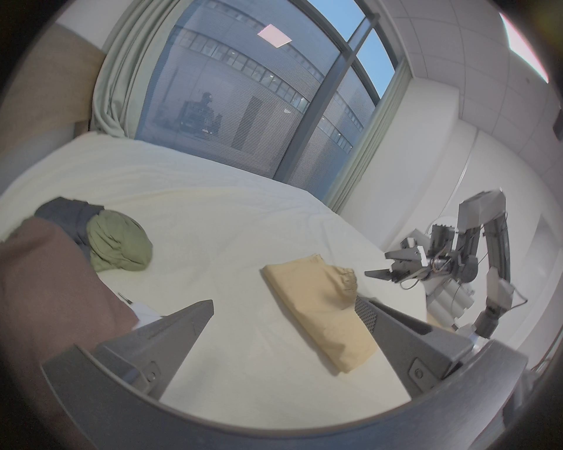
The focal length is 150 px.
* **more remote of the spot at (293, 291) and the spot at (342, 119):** The spot at (342, 119).
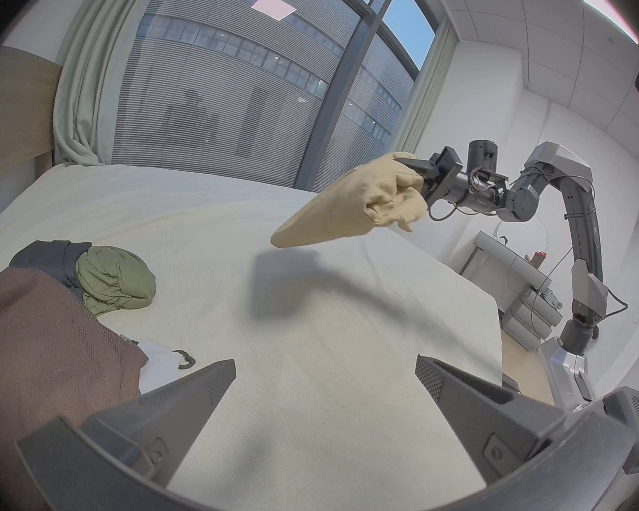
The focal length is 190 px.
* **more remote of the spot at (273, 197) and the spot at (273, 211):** The spot at (273, 197).
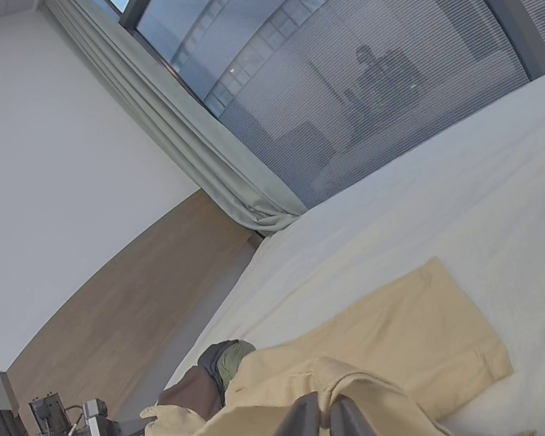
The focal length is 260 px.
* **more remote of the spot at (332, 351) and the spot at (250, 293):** The spot at (250, 293).
